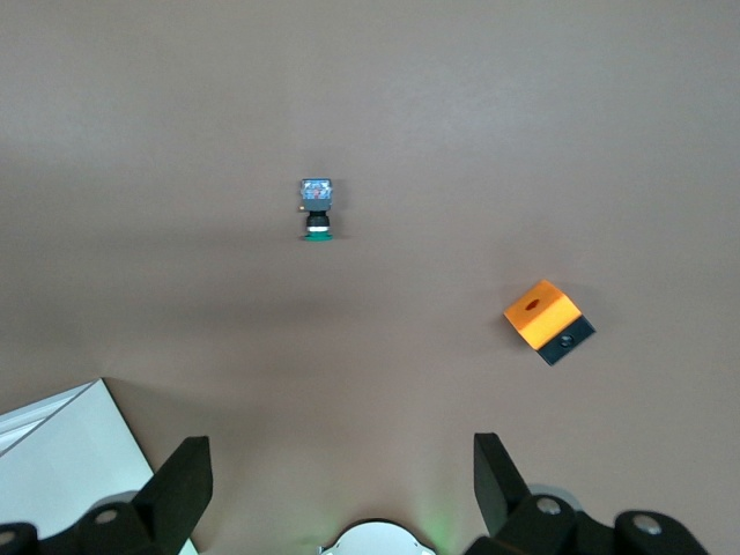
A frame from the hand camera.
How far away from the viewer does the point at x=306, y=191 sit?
54.7 centimeters
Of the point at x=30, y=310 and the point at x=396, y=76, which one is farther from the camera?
the point at x=30, y=310
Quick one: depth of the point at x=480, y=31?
52.4 centimeters
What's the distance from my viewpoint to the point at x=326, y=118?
55.3 centimeters
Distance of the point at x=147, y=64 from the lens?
54.0 centimeters
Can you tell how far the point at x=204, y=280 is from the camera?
61.0 centimeters
